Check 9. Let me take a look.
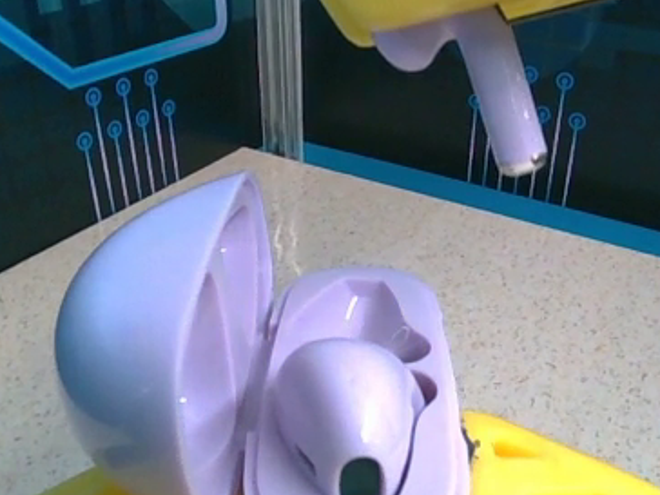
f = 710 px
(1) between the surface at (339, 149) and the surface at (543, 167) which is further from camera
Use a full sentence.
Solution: Of the two, the surface at (339, 149) and the surface at (543, 167), the farther is the surface at (339, 149).
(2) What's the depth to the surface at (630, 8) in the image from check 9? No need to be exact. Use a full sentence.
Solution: The depth of the surface at (630, 8) in the image from check 9 is 62 centimetres.
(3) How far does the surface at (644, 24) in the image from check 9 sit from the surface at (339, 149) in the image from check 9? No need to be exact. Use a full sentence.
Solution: The segment joining the surface at (339, 149) in the image from check 9 and the surface at (644, 24) in the image from check 9 has a length of 39 centimetres.
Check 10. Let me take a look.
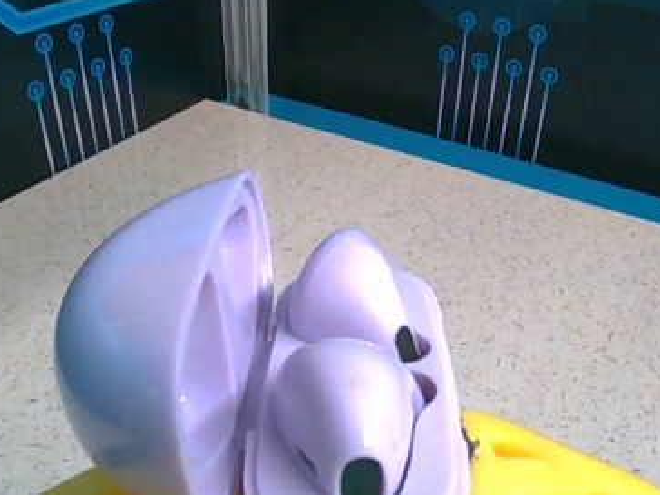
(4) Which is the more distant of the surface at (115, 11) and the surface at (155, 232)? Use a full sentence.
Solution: Given the surface at (115, 11) and the surface at (155, 232), the farther one from the lens is the surface at (115, 11).
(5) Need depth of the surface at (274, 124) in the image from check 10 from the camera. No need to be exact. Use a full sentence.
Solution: The estimated depth of the surface at (274, 124) in the image from check 10 from the camera is 78 centimetres.
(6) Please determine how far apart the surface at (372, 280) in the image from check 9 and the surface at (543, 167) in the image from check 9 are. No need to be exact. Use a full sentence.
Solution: From the surface at (372, 280) in the image from check 9 to the surface at (543, 167) in the image from check 9 it is 70 centimetres.
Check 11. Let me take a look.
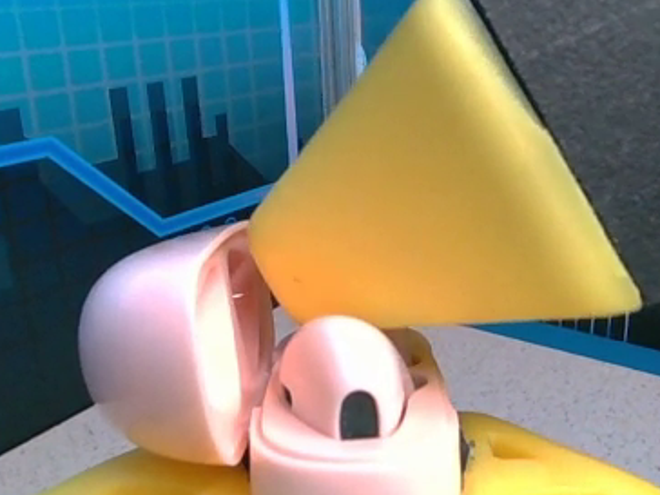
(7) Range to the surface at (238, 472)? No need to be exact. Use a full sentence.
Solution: The estimated depth of the surface at (238, 472) from the camera is 7 centimetres.
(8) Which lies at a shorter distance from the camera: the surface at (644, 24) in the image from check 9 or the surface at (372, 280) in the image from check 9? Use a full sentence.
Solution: Of the surface at (372, 280) in the image from check 9 and the surface at (644, 24) in the image from check 9, the one nearer the lens is the surface at (372, 280) in the image from check 9.
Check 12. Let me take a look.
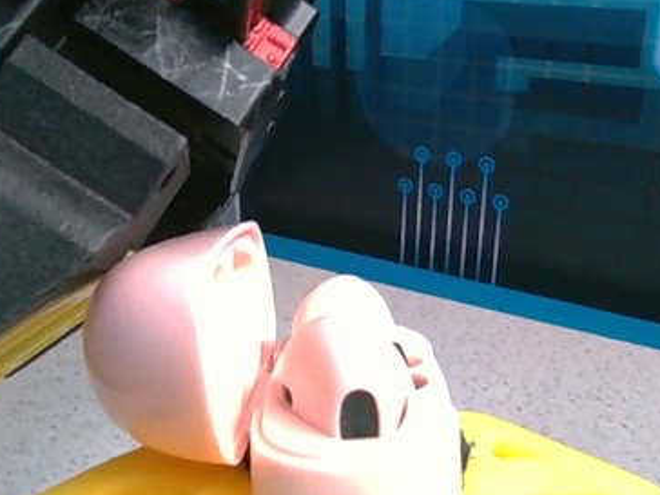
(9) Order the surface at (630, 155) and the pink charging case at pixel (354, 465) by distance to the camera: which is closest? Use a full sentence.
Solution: Of the surface at (630, 155) and the pink charging case at pixel (354, 465), the camera is closer to the pink charging case at pixel (354, 465).
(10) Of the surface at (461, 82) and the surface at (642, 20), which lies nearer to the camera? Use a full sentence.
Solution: Of the surface at (461, 82) and the surface at (642, 20), the lower depth value goes to the surface at (642, 20).
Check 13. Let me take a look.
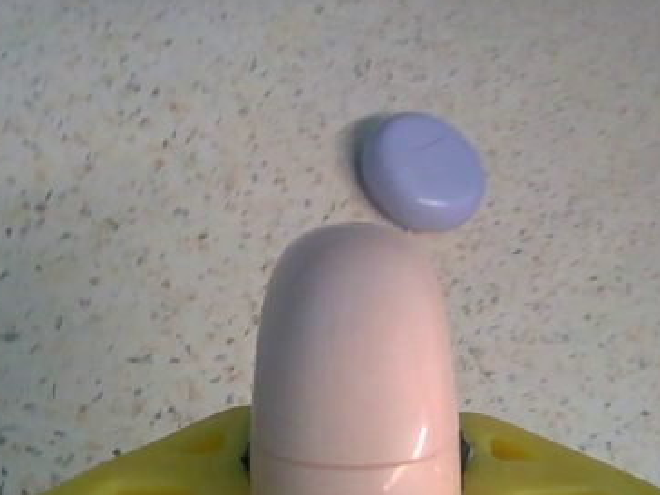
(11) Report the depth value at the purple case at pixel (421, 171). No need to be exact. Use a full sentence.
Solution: Measured from the camera, the purple case at pixel (421, 171) is 25 centimetres away.
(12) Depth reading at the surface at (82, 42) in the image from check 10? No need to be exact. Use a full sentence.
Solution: Looking through the camera, the surface at (82, 42) in the image from check 10 is about 66 centimetres away.
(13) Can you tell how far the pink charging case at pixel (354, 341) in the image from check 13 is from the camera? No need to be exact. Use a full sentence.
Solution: The pink charging case at pixel (354, 341) in the image from check 13 appears at a camera distance of 6 centimetres.
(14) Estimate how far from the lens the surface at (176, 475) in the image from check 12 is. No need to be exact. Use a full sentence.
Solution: From the look of it, the surface at (176, 475) in the image from check 12 is 7 centimetres from the camera.
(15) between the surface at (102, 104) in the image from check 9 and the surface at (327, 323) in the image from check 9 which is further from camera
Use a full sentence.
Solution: For the surface at (102, 104) in the image from check 9 versus the surface at (327, 323) in the image from check 9, the deeper object is the surface at (102, 104) in the image from check 9.
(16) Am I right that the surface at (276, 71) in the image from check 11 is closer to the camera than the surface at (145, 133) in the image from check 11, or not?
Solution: No.
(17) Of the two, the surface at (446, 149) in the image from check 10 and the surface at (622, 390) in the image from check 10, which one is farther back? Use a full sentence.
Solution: Of the surface at (446, 149) in the image from check 10 and the surface at (622, 390) in the image from check 10, the one sitting further away is the surface at (446, 149) in the image from check 10.
